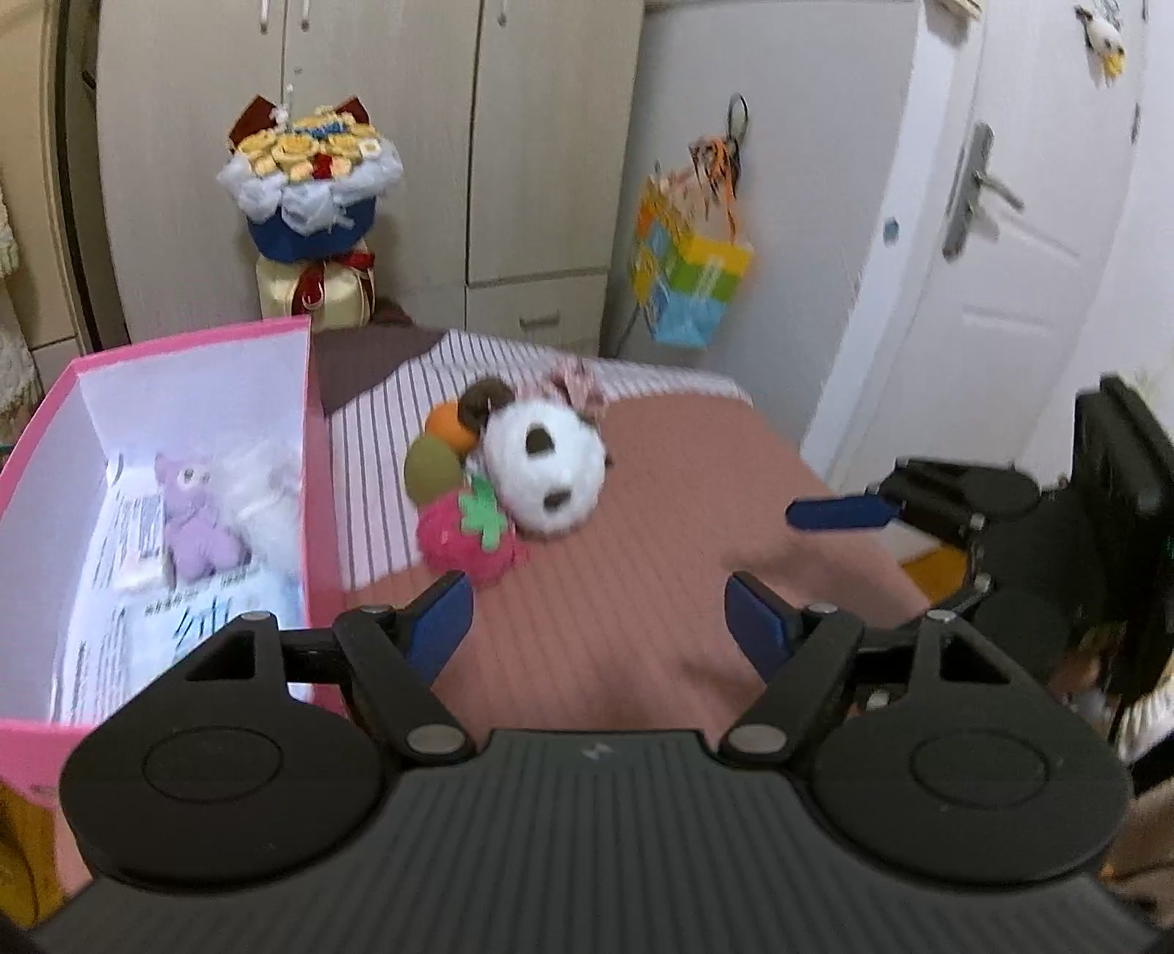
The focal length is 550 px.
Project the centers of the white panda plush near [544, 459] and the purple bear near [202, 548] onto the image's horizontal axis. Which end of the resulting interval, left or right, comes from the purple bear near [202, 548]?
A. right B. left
B
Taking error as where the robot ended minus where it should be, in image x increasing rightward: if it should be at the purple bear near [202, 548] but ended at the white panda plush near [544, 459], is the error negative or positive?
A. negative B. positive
B
